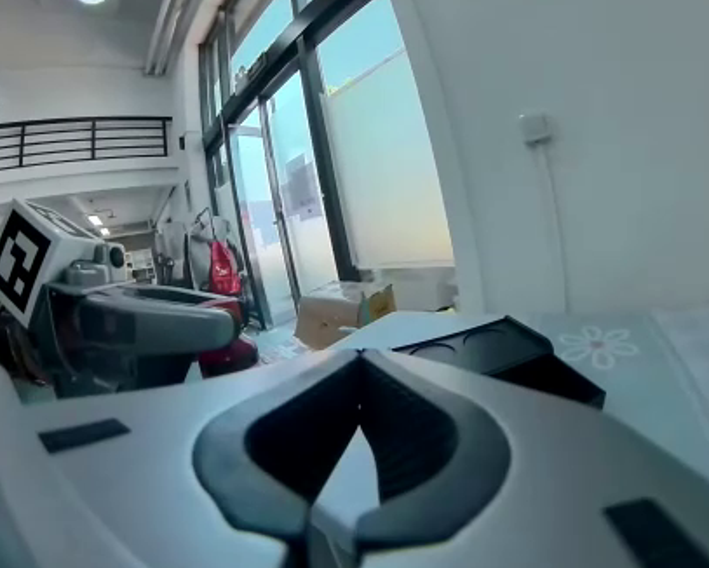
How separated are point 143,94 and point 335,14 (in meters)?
4.368

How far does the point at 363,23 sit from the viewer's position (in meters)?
1.167

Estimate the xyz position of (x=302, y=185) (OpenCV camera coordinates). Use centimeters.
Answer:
(-42.1, -76.2, 195.3)

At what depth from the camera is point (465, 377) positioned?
8.5cm

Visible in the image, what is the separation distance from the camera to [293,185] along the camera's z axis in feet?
6.659

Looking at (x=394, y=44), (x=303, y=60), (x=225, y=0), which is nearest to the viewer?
(x=394, y=44)

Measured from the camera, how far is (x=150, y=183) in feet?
11.775

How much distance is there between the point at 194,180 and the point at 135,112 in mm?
2059

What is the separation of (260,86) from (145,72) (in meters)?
3.717

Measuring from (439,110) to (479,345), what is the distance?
80.7cm

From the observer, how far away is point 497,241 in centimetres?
82.7

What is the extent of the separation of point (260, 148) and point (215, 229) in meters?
0.998

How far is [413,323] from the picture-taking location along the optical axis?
76.9 centimetres

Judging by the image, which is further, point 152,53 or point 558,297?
point 152,53

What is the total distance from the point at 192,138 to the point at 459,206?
3.951m

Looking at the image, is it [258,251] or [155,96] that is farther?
[155,96]

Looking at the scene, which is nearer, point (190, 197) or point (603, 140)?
point (603, 140)

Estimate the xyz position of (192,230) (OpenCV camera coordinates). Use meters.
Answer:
(-1.827, -0.528, 2.679)

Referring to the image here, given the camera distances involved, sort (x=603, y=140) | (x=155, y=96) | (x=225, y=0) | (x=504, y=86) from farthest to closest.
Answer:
(x=155, y=96) → (x=225, y=0) → (x=504, y=86) → (x=603, y=140)

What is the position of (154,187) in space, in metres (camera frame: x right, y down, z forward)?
(-3.616, -1.545, 3.869)

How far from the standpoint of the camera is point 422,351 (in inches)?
18.74

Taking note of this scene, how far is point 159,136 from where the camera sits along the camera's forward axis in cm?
353.0

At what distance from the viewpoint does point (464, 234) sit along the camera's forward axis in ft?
2.910
